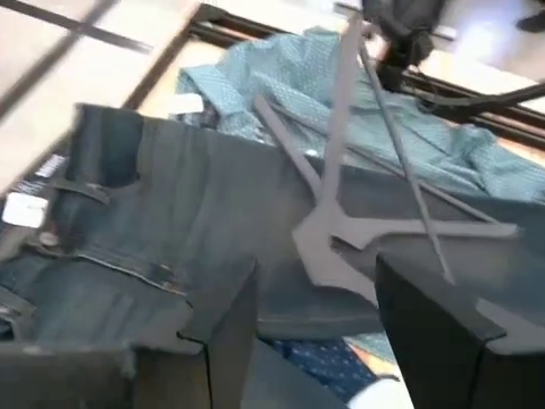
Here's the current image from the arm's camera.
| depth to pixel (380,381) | 421 millimetres |
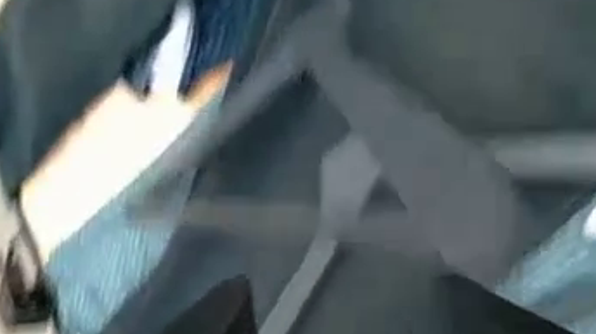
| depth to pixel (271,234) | 408 millimetres |
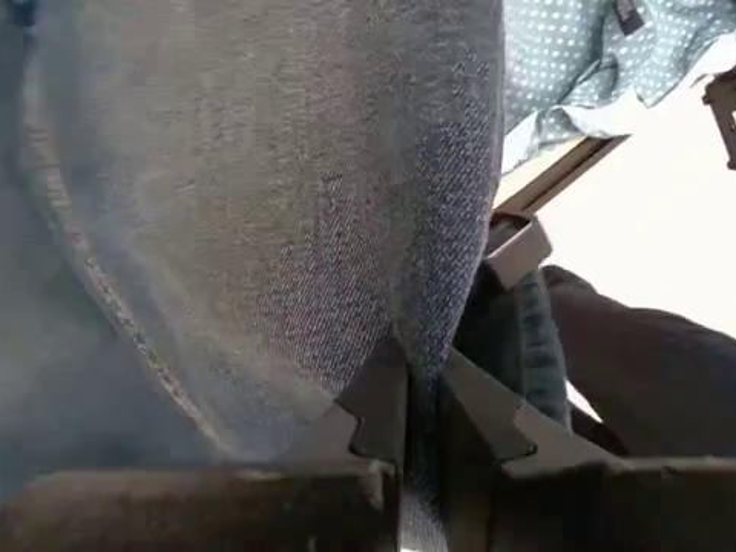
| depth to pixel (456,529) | 76 millimetres |
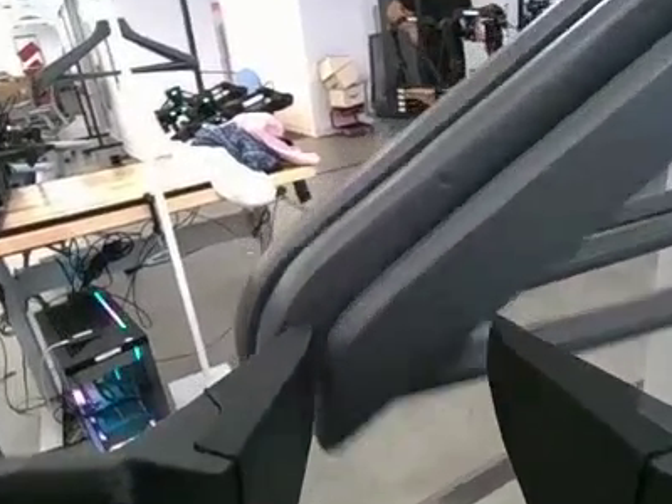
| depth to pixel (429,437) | 1774 millimetres |
